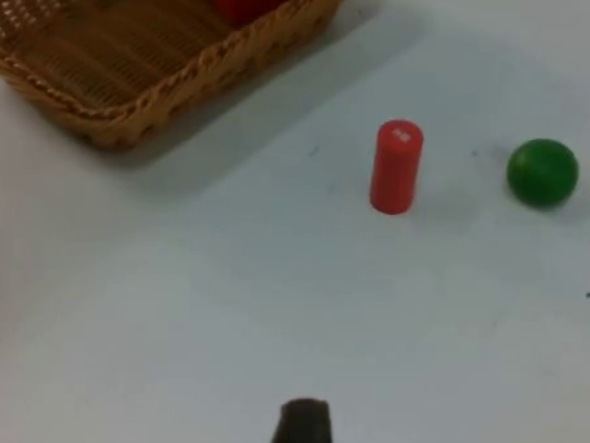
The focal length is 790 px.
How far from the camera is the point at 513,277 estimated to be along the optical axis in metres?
0.493

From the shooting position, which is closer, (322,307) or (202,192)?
(322,307)

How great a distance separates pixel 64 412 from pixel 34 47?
0.314 metres

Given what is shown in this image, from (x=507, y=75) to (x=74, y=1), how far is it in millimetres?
349

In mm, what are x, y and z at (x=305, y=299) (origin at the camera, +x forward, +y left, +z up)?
(479, -7, -48)

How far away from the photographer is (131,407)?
1.409 feet

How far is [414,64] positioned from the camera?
636 millimetres

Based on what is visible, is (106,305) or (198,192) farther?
(198,192)

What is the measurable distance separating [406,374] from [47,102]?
0.913 ft

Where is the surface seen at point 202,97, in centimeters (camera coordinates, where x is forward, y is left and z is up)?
(58.3, 6.8, 9.1)

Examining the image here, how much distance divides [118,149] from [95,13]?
6.16 inches

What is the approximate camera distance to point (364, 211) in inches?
20.80

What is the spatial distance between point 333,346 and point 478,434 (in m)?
0.093

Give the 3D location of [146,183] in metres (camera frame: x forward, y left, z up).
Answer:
(0.544, 0.102, 0.026)

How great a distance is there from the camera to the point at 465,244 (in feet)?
1.677

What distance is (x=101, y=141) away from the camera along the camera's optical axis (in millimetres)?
530

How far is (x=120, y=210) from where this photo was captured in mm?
526

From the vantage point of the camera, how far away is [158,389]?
0.437 meters

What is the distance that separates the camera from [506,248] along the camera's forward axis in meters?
0.510

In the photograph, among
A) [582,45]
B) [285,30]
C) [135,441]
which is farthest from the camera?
[582,45]

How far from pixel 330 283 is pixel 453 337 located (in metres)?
0.081

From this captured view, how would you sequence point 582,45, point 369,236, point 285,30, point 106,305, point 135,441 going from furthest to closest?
point 582,45 → point 285,30 → point 369,236 → point 106,305 → point 135,441

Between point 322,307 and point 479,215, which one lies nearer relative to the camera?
point 322,307
